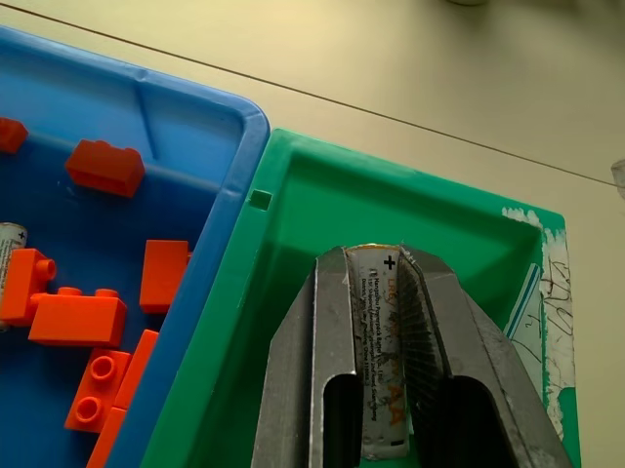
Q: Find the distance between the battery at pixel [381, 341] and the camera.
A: 8.6 cm
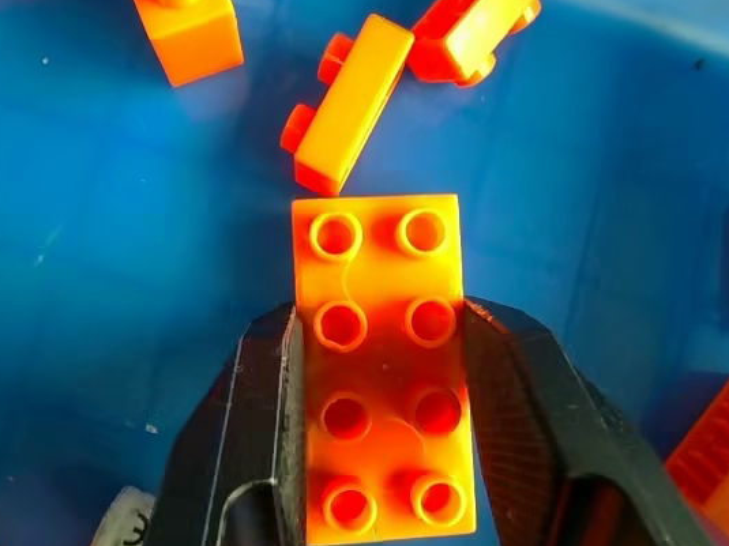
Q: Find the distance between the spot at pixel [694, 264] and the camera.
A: 12.1 cm
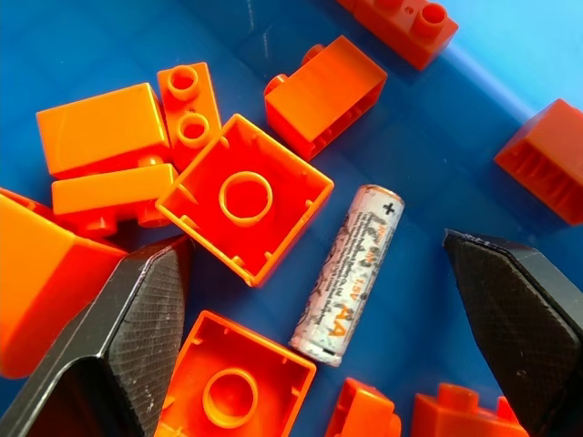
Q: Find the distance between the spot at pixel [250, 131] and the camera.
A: 9.1 cm
